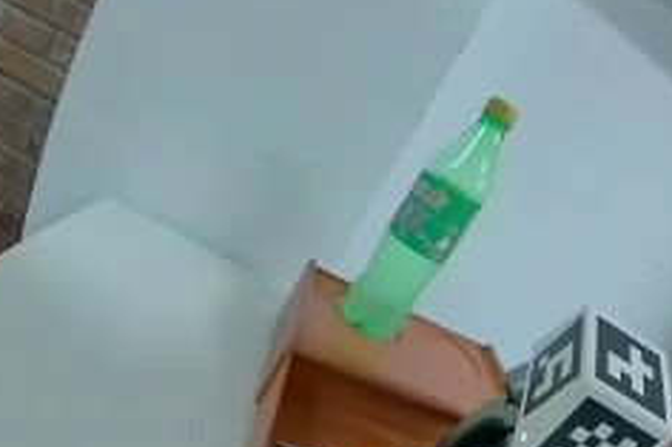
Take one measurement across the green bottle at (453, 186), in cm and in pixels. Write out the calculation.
Actual size ~ 23.6 cm
Edges: (362, 328), (507, 104)
Size in the image = sqrt((507 - 362)**2 + (328 - 104)**2) = 267 px
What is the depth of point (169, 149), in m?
0.47
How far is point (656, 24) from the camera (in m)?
0.61
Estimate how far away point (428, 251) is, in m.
0.36
